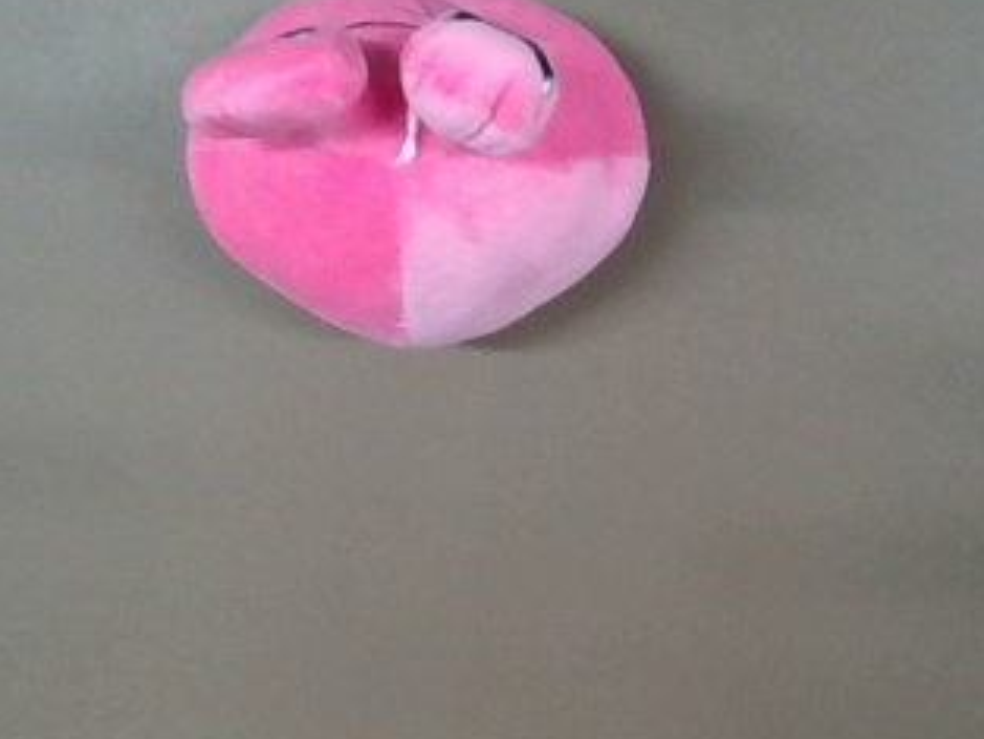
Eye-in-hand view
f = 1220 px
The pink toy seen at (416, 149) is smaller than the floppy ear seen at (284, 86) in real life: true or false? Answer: False
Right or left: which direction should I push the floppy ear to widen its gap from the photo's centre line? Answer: Left
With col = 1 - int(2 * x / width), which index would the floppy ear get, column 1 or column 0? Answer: Column 1
